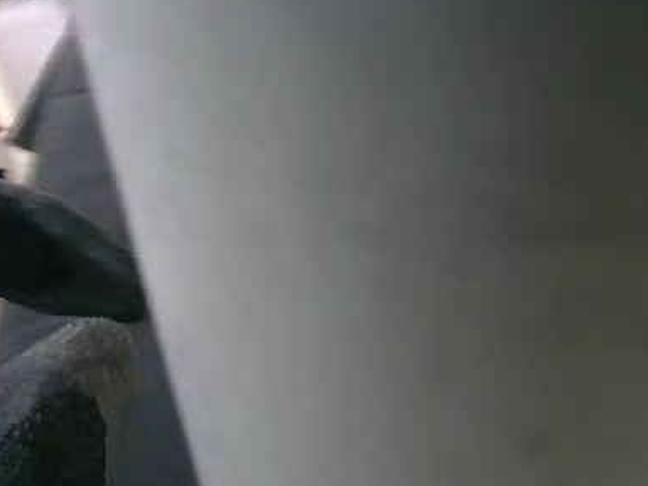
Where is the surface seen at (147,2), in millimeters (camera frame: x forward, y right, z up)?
(46, -12, 16)

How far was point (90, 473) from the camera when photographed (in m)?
0.077

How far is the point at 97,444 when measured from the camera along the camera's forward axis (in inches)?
3.17

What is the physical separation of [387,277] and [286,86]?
0.050 feet

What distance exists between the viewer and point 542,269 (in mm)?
47

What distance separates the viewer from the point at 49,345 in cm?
9.0

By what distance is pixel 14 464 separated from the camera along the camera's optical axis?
6.5 cm

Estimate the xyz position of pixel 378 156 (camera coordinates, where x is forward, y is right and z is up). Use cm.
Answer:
(4.5, 0.3, 0.6)

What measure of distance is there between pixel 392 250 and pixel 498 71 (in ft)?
0.046

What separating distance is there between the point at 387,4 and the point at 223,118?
0.013 meters

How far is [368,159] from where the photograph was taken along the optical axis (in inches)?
1.77

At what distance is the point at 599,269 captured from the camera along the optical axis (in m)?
0.047

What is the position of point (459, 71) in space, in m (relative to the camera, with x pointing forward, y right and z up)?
(0.041, 0.008, 0.010)

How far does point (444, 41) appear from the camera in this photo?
0.130ft

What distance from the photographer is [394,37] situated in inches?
1.57
